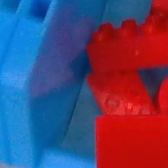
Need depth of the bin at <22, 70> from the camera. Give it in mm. The camera is 128 mm from the bin at <22, 70>.
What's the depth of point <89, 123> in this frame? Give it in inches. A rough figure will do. I'd say 9 in.
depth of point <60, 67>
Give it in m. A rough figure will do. Approximately 0.17 m.
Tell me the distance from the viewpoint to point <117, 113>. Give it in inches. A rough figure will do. About 8 in.
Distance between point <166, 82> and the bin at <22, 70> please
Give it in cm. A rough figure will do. I'd say 11 cm.
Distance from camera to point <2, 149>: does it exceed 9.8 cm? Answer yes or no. Yes
